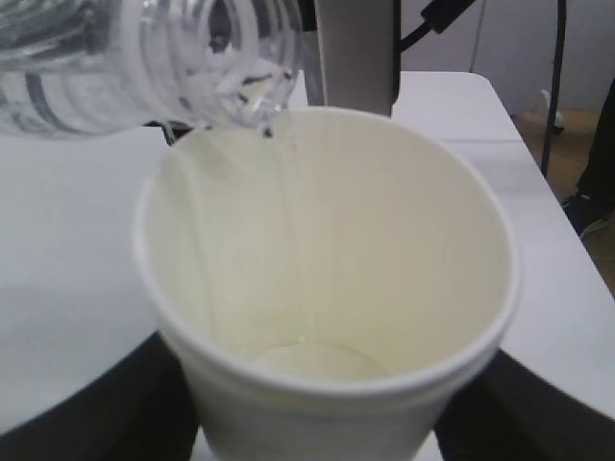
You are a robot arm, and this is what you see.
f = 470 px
### Looking at this photo, is the surface at (24, 160) or the surface at (568, 248) farther from where the picture was taken? Use a full sentence.
When the surface at (24, 160) and the surface at (568, 248) are compared by camera distance, the farther is the surface at (24, 160).

### Estimate how far from the lens the surface at (582, 181) is. In mm, please. Use a full sentence.
From the viewpoint of this photo, the surface at (582, 181) is 1329 millimetres away.

### Which of the surface at (539, 438) and the surface at (603, 304) is the camera farther from? Use a full sentence.
Comparing the surface at (603, 304) and the surface at (539, 438), the more distant object is the surface at (603, 304).

### I want to know how far the surface at (460, 64) is from the camera. In mm, please. Use a full sentence.
The surface at (460, 64) appears at a camera distance of 1706 millimetres.

### Is the surface at (25, 305) more than 110 millimetres from where the picture was taken? True or false?
True

### What is the Euclidean distance between the surface at (24, 160) and the surface at (568, 248)? In mm, please. Use a full sentence.
The surface at (24, 160) and the surface at (568, 248) sit about 405 millimetres from each other.

